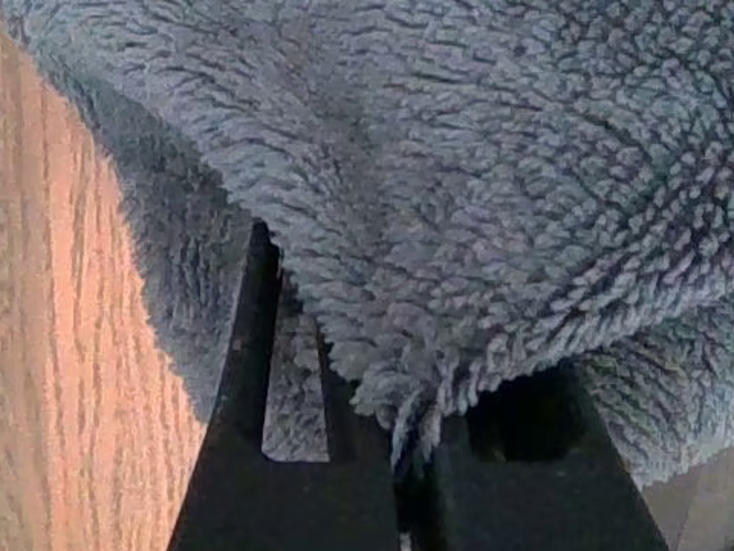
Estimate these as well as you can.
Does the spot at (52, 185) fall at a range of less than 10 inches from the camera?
no

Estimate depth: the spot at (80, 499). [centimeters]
Roughly 59.1 centimeters from the viewpoint.

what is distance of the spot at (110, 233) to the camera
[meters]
Maybe 0.499 meters.

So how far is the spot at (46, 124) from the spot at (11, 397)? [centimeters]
16.9 centimeters

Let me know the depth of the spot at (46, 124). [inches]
It's roughly 18.6 inches from the lens.

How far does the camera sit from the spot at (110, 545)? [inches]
It's roughly 24.0 inches from the lens.

